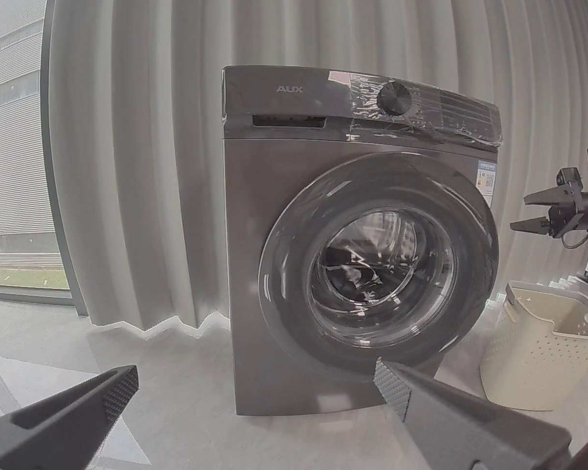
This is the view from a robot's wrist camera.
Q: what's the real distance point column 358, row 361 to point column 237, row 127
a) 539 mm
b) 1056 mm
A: a
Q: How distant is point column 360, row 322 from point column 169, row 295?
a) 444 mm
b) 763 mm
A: b
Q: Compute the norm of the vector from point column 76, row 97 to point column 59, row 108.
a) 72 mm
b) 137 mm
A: a
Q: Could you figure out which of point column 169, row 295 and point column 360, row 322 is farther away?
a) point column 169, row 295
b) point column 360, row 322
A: a
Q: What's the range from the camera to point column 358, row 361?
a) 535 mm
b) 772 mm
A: a
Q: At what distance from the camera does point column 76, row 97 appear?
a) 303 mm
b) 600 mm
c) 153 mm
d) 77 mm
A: b
